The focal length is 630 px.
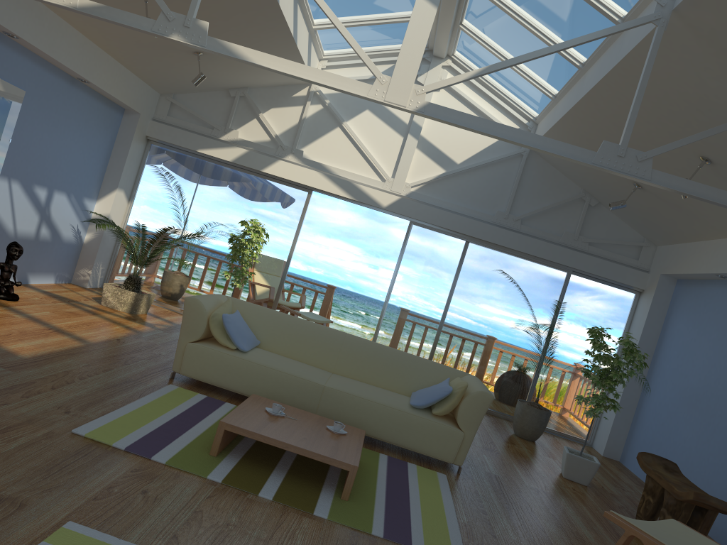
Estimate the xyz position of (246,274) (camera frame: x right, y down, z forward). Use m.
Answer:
(-1.35, 0.03, 7.28)

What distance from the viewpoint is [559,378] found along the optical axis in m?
7.70

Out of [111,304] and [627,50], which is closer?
[627,50]

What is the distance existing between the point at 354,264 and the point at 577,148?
10756mm

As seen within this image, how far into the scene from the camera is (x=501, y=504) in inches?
167

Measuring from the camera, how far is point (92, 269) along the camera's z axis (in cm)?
760

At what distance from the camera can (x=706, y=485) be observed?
5.42 meters

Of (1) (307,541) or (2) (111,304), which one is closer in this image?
(1) (307,541)

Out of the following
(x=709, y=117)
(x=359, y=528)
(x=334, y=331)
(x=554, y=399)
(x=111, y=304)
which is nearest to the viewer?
(x=359, y=528)

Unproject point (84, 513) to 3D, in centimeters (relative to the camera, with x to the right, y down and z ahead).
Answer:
(-109, 95, 247)

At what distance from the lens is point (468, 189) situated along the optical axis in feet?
25.4

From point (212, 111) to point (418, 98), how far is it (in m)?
4.80

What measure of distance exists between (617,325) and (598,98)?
3332mm

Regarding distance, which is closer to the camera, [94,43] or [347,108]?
[94,43]

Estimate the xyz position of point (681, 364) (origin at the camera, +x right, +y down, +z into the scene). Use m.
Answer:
(3.29, 0.95, 6.52)

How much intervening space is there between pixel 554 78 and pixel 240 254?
385cm

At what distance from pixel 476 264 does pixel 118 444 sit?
5.31 m

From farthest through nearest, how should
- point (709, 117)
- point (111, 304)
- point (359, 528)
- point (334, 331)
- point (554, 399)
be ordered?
1. point (554, 399)
2. point (111, 304)
3. point (334, 331)
4. point (709, 117)
5. point (359, 528)

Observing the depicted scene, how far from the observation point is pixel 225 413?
431 centimetres

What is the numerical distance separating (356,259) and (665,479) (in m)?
10.2

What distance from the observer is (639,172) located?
3.72m

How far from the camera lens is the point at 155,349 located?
558cm

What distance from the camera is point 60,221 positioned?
6.96 m
